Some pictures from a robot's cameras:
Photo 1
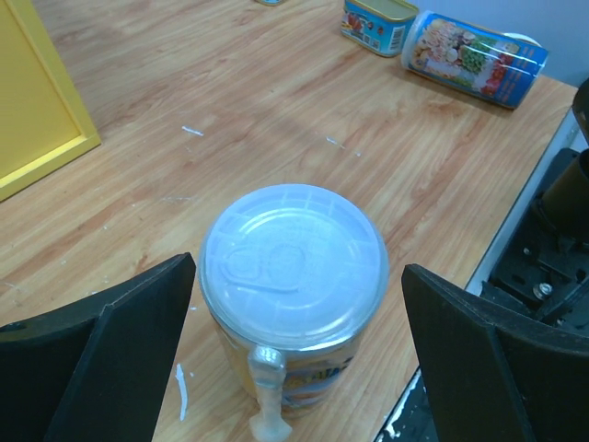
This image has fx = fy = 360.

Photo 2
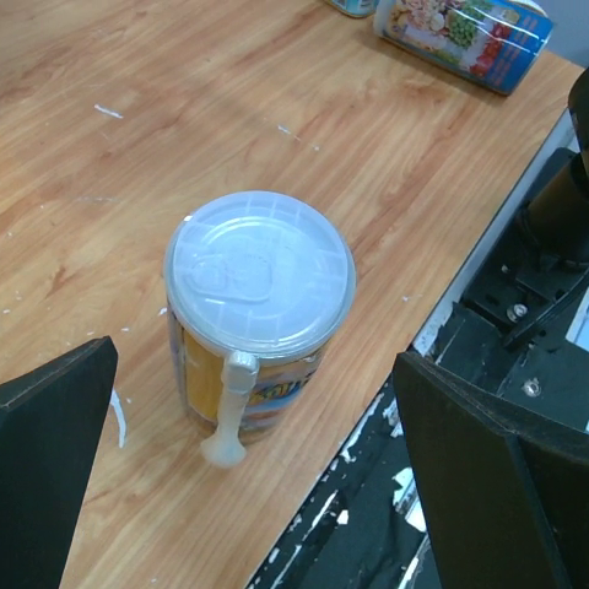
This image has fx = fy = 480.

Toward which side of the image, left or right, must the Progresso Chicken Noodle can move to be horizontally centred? left
